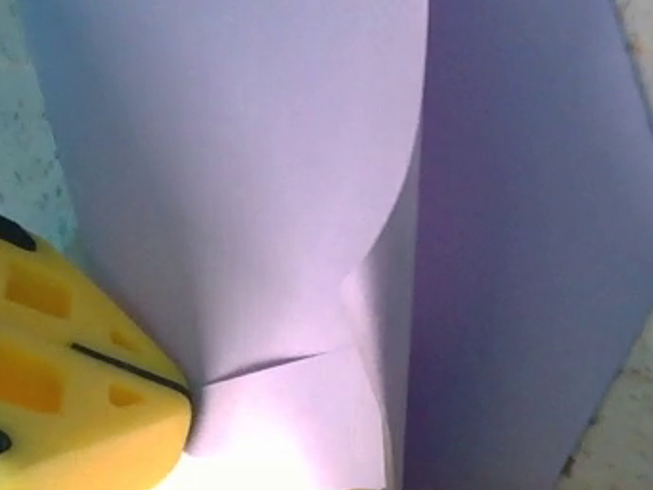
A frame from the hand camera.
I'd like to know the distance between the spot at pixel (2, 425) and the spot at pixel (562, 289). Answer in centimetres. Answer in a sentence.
The spot at pixel (2, 425) and the spot at pixel (562, 289) sit about 6.9 centimetres from each other.
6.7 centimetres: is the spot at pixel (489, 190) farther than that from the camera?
yep
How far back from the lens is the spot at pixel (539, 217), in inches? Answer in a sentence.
The spot at pixel (539, 217) sits 3.5 inches from the camera.
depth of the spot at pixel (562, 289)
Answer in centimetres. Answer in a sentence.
The camera is separated from the spot at pixel (562, 289) by 8.7 centimetres.
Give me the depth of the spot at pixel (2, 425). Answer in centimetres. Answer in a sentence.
The spot at pixel (2, 425) lies at roughly 9.2 centimetres from the camera.
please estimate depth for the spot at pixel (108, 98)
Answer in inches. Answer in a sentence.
The distance between the lens and the spot at pixel (108, 98) is 5.2 inches.
